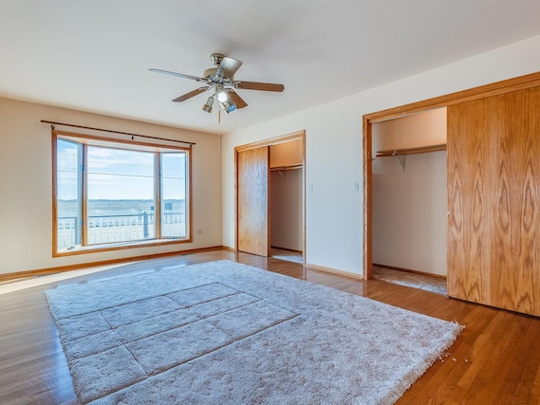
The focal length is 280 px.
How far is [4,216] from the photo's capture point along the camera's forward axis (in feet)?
14.1

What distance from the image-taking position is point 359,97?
3.92m

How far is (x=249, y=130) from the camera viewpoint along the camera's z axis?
19.4 feet

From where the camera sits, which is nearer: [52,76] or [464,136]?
[464,136]

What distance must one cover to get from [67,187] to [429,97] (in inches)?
225

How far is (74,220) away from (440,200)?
6056 mm

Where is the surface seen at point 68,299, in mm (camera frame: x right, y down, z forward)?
(-2178, 1051, 3184)

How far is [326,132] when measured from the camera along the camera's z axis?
435cm

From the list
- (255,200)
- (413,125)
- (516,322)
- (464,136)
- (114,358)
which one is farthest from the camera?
(255,200)

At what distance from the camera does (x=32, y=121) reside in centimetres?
452

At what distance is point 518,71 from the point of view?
255 cm

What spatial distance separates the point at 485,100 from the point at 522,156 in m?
0.69

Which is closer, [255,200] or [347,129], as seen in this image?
[347,129]

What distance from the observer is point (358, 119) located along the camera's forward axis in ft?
12.9

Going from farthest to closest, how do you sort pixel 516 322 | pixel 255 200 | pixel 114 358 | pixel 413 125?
pixel 255 200
pixel 413 125
pixel 516 322
pixel 114 358

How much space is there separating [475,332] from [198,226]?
17.3 feet

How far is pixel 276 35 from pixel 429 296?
3152mm

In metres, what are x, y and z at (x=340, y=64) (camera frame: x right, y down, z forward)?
(0.78, -1.52, 3.09)

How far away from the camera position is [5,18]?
7.87 ft

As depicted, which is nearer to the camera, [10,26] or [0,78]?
[10,26]

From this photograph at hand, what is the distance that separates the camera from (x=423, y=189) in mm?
4108

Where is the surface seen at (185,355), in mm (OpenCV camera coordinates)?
(-572, 1042, 1962)

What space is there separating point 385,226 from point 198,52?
12.0ft
